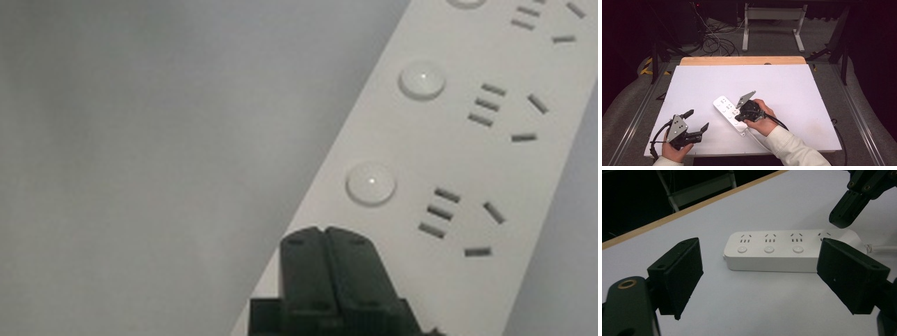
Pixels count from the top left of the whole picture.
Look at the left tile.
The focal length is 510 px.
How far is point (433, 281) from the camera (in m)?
0.146
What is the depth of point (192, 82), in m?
0.216
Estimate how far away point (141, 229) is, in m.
0.193
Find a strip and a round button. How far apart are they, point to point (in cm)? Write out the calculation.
Strip: at (487, 98), depth ≈ 16.6 cm
Round button: at (370, 183), depth ≈ 15.7 cm
Gap across the image ≈ 4.9 cm
Depth gap = 16.6 - 15.7 = 0.9 cm
Straight-line distance = √(gap across the image² + depth gap²) = √(4.9² + 0.9²) = 5.0 cm
